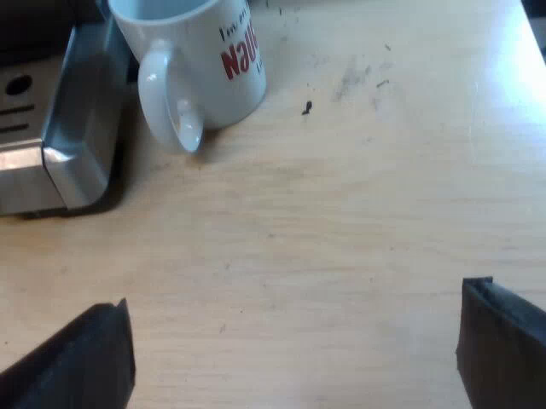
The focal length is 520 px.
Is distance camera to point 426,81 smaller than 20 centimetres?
no
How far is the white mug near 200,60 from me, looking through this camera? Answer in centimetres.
Its depth is about 32.1 centimetres.
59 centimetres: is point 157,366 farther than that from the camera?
no
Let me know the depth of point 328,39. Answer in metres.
Approximately 0.404 metres.
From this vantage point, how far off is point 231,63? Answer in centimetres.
The depth is 33.4 centimetres.
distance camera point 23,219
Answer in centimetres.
Looks like 36.3 centimetres.
